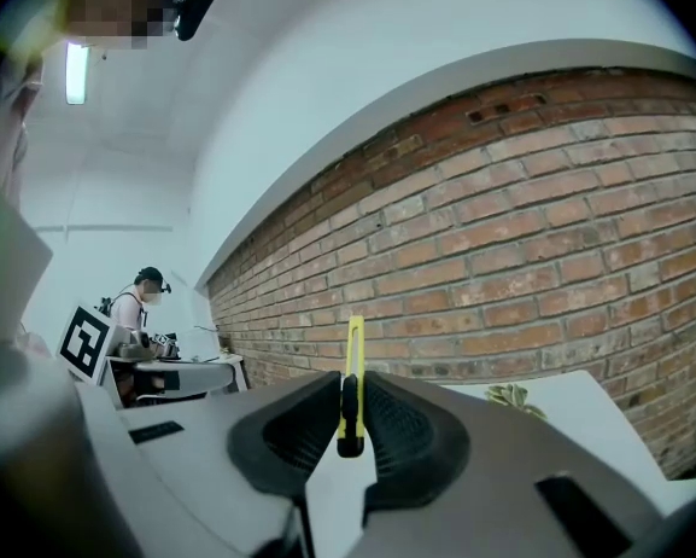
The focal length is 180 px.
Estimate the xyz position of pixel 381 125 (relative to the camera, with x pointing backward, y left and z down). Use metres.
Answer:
(-0.390, -0.083, -0.404)

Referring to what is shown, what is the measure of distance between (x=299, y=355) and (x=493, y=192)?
0.825 m

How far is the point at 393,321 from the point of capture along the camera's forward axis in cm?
45.7

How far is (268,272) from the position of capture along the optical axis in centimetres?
83.0

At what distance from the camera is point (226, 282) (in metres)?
1.229

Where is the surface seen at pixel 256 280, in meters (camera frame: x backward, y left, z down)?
(-0.911, 0.486, 0.007)

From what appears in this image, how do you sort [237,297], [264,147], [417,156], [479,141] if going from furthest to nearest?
1. [237,297]
2. [264,147]
3. [417,156]
4. [479,141]

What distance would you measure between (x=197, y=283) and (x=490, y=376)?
6.714 feet

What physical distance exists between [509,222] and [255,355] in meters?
1.263

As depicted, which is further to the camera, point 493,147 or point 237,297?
point 237,297

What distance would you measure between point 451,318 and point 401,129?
1.702ft

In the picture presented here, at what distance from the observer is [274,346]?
32.47 inches

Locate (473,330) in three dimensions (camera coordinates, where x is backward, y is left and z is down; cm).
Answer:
(-33.8, -27.5, 11.2)

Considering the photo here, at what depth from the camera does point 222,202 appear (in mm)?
873

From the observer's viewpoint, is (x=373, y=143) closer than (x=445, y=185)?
No

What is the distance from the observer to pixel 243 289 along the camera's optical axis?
103.0 centimetres

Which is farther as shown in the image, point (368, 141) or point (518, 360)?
point (368, 141)

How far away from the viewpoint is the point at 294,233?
69.9 centimetres

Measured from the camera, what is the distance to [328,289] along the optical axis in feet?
1.958

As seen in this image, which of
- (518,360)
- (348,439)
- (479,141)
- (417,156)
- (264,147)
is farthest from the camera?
(264,147)

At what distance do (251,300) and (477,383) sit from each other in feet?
3.474

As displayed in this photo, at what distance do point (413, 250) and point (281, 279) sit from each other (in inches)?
22.21

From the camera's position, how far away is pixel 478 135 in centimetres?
30.3
